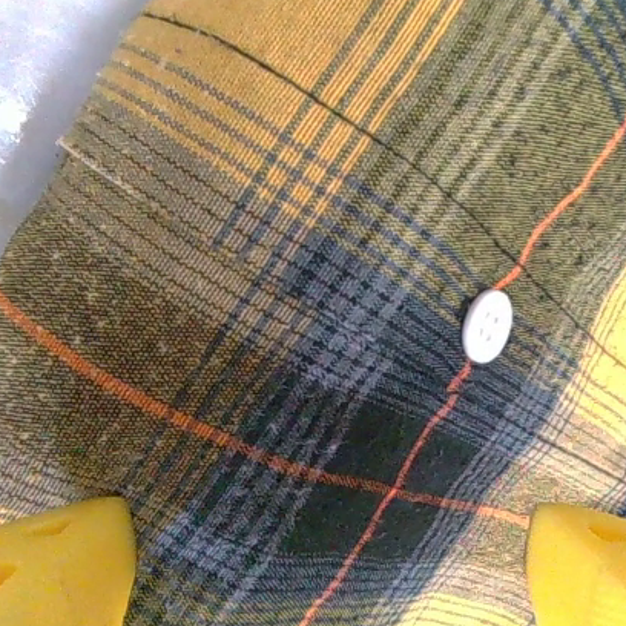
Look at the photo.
Input: Sorting the image centre and the white button at (487,306) by x descending, which comes first, the centre or the object?
Output: the object
Input: Would cropping away the left half of the photo leave the white button at (487,306) in it?
Output: yes
